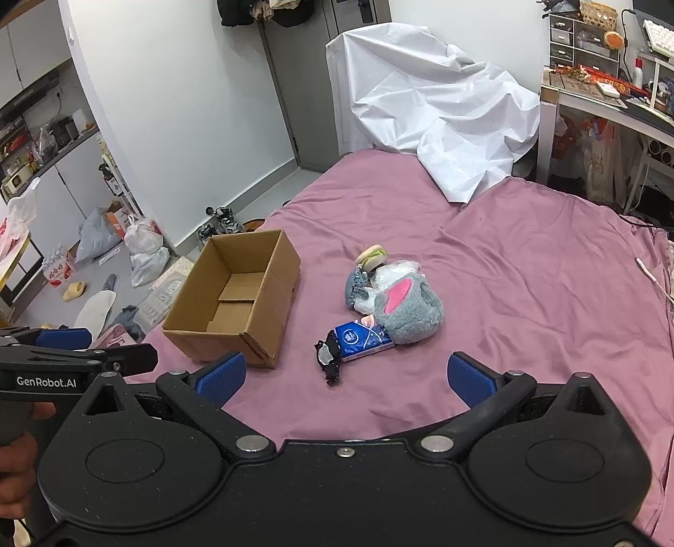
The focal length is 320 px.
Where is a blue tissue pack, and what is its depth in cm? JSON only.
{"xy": [361, 337], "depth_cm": 40.6}
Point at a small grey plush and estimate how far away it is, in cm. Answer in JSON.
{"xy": [417, 318], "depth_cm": 36.1}
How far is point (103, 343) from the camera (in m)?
1.002
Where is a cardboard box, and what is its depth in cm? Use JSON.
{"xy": [232, 302], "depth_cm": 52.9}
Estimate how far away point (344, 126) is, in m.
0.954
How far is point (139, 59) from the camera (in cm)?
86.9
